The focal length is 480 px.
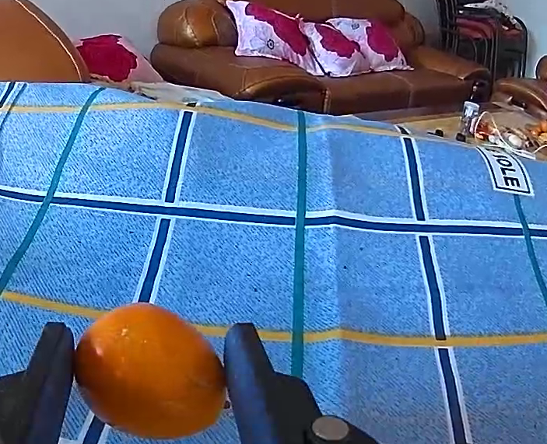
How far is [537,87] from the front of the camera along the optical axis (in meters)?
2.793

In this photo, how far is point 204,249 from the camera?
265mm

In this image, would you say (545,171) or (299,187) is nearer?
(299,187)

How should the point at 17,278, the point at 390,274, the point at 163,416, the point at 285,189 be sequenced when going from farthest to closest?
the point at 285,189 > the point at 390,274 > the point at 17,278 > the point at 163,416

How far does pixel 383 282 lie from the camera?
10.12 inches

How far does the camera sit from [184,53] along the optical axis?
2291 mm

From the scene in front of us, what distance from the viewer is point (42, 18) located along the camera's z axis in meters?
1.172

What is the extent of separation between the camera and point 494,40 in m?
3.172

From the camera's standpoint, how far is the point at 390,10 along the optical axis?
312.6 cm

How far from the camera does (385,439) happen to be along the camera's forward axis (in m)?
0.182

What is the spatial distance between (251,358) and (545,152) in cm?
177.6

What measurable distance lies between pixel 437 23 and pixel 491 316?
4.146m

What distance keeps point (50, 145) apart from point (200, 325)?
17.2cm

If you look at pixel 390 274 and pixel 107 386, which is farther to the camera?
pixel 390 274

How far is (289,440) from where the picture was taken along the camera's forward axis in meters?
0.078

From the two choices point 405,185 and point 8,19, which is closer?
point 405,185

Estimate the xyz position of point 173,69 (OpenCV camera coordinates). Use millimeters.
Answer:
(-470, -756, 2245)

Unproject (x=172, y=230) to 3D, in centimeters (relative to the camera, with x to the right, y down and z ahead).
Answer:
(-5.8, 0.5, 27.2)

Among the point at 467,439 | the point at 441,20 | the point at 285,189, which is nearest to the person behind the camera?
the point at 467,439

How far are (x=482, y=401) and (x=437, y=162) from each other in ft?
0.539

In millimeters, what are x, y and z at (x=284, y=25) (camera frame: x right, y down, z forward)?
(94, -991, 2303)

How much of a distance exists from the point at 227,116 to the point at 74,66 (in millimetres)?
980

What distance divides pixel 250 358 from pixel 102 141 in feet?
0.784
